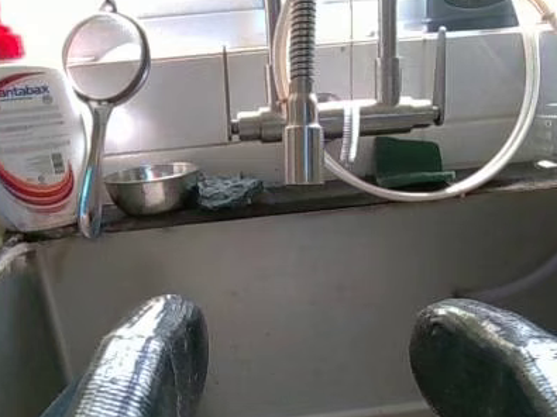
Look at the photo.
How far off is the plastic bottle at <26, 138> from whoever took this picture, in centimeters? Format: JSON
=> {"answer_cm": 45.1}
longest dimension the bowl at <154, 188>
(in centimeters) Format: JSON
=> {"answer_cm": 7.6}
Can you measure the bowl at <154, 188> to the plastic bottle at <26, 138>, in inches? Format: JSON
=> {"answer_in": 4.2}
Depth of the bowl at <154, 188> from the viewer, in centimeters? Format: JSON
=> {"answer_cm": 47.6}
